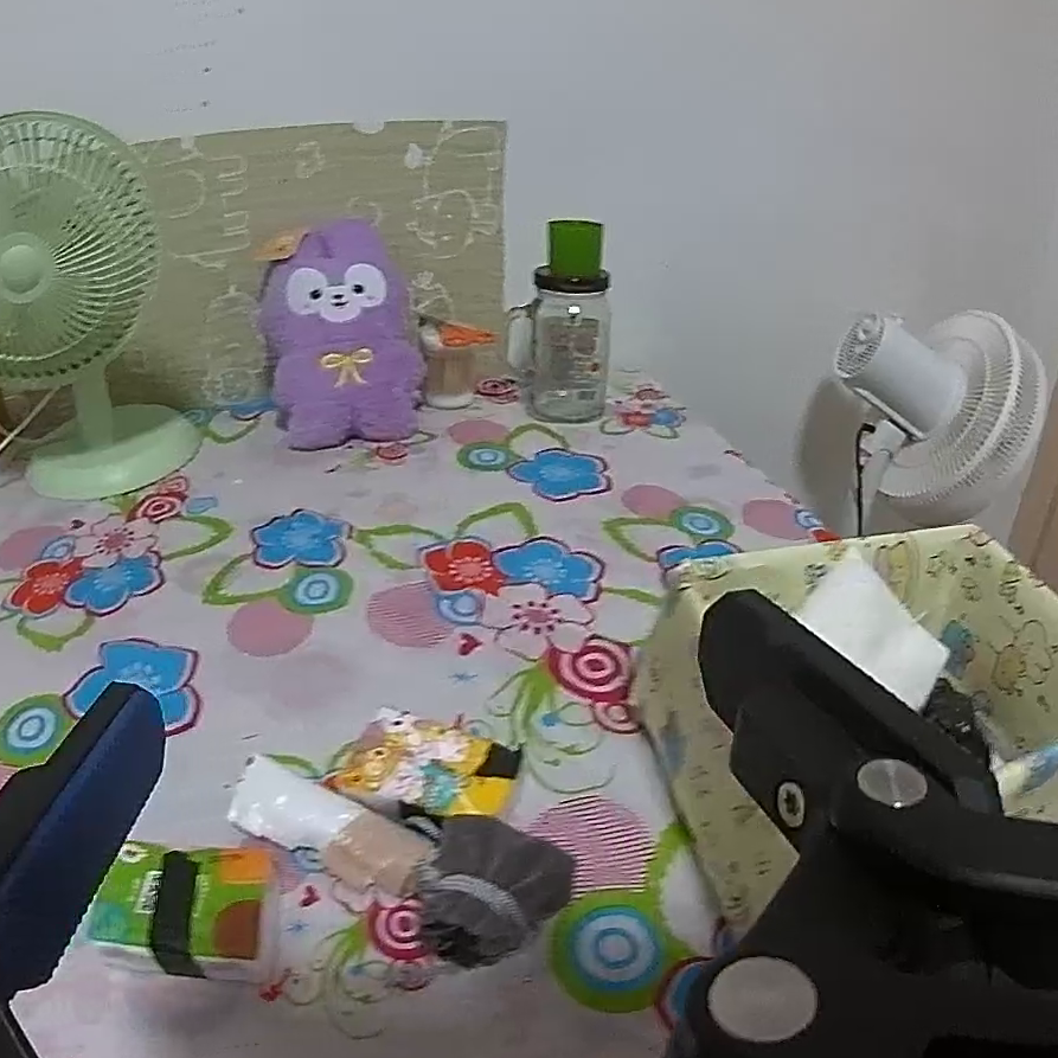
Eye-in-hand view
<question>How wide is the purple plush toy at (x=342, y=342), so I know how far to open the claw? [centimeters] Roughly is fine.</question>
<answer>14</answer>
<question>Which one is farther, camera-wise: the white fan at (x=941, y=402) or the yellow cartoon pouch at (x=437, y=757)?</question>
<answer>white fan</answer>
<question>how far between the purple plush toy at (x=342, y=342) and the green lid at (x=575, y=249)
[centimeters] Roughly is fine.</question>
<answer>22</answer>
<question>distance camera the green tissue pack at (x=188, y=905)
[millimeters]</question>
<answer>230</answer>
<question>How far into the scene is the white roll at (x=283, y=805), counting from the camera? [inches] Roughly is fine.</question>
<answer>11</answer>
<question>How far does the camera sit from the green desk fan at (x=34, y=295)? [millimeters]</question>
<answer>441</answer>
